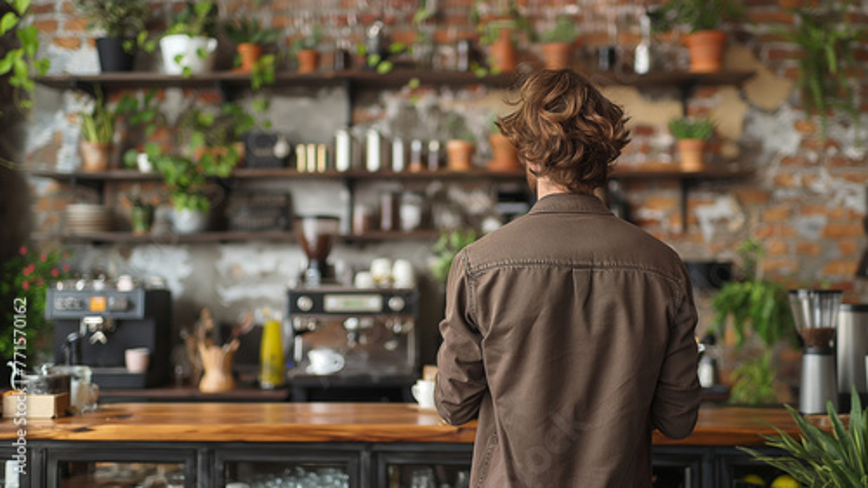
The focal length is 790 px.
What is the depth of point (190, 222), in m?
4.31
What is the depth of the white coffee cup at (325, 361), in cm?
377.3
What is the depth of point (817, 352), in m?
2.43
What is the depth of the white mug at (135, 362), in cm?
376.8
